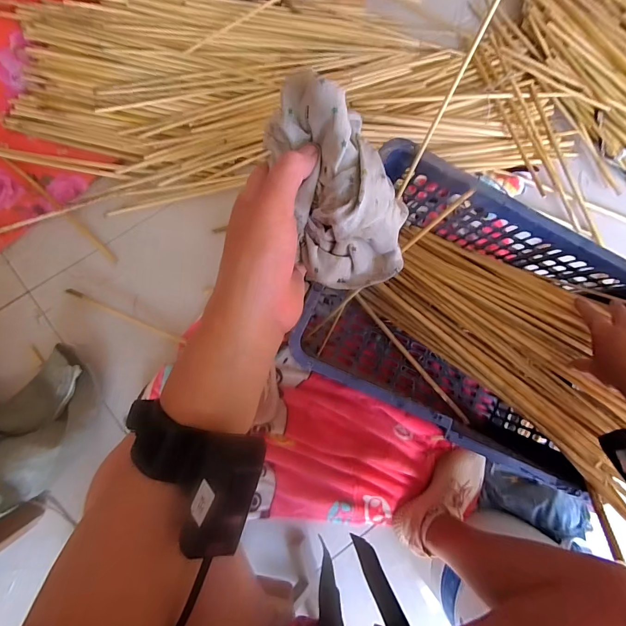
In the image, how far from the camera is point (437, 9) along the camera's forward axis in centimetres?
83.5

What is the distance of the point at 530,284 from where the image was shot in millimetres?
586

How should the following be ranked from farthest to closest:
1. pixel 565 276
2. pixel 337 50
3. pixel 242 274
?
pixel 337 50 → pixel 565 276 → pixel 242 274

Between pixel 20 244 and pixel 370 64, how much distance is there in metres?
0.83

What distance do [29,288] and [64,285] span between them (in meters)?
0.07

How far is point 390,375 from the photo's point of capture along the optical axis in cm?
75.1

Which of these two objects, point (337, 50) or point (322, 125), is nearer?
point (322, 125)

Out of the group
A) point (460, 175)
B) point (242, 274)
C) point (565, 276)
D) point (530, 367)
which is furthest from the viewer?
point (565, 276)

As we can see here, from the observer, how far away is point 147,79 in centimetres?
73.4

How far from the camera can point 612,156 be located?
0.83 m

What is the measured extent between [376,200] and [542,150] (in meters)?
0.77

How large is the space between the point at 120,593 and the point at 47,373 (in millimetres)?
621

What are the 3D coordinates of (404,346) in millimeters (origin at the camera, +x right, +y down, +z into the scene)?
(189, 70, 744)

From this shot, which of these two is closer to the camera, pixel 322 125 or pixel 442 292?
pixel 322 125

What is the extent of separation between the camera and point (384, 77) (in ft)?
2.58

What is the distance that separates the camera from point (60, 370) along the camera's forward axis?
2.159 feet

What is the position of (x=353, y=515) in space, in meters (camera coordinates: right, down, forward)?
(0.085, 0.419, 0.744)

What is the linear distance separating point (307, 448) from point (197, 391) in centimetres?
57.4

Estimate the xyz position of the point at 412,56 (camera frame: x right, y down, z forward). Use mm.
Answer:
(220, -571, 798)

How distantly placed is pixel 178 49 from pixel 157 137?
185 millimetres

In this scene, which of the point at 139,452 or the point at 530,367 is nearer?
the point at 139,452

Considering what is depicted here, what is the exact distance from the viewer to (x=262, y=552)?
0.76 metres

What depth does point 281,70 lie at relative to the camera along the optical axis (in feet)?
2.51
